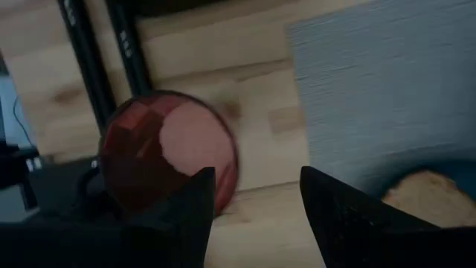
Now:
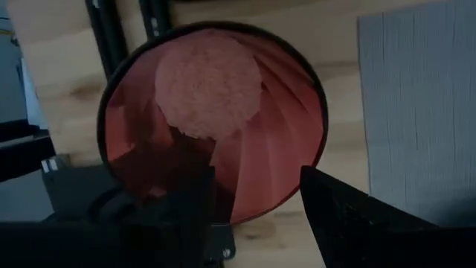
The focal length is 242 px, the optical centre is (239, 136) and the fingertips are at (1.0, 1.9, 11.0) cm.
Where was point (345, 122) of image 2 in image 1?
[284, 108]
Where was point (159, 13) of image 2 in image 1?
[127, 27]
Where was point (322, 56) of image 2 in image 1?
[257, 57]
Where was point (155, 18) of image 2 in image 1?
[123, 31]
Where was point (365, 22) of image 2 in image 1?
[293, 27]
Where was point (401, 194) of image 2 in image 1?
[338, 165]
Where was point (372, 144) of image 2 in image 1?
[309, 125]
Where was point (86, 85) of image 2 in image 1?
[67, 90]
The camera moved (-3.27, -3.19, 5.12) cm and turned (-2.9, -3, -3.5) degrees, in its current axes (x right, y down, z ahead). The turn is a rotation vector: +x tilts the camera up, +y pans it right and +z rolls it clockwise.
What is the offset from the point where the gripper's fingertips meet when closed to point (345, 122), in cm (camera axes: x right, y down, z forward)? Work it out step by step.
Same point in image 1: (284, 108)
Lens distortion: small
With the camera's turn undone = (284, 108) rotated by (2.9, 3, 3.5) degrees = (300, 98)
Disparity in x = 300 - 345 = -45 px
Pixels from centre = 300 - 239 = 61 px
Depth = (focal length · move right - pixels from centre · move ahead) / disparity = (242 · (-3.27) - 61 · 5.12) / (-45) = (-791.34 - 312.32) / (-45) = -1103.66 / (-45) = 24.5 cm
Right of the camera = (x - centre x) · depth / focal length = (345 - 239) · 24.5 / 242 = 10.7 cm
Down from the camera = (y - centre y) · depth / focal length = (122 - 136) · 24.5 / 242 = -1.4 cm
Offset = (right, down, depth) - fingertips = (10.7, -1.4, 24.5) - (1.0, 1.9, 11.0) = (9.7, -3.3, 13.5) cm
Between the fingers? no
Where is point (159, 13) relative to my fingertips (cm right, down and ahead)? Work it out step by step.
Same point in image 1: (127, 27)
Lens distortion: small, but the shift is too small to rely on once the turn is undone
Depth by eye ≈ 24.2 cm
Right of the camera ≈ -8.1 cm
Down from the camera ≈ -12.5 cm
Offset = (right, down, depth) - fingertips = (-8.1, -12.5, 24.2) - (1.0, 1.9, 11.0) = (-9.1, -14.4, 13.2) cm
Between the fingers? no
